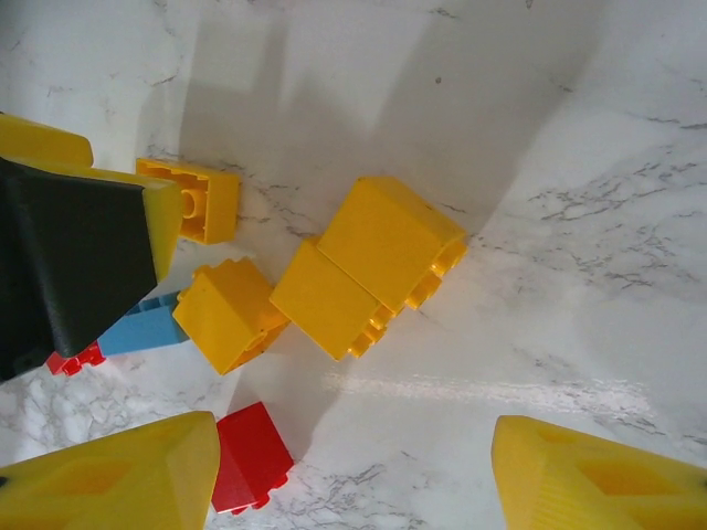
Input: Is the yellow lego seen at (x=227, y=314)'s width bigger than 4 inches?
Output: no
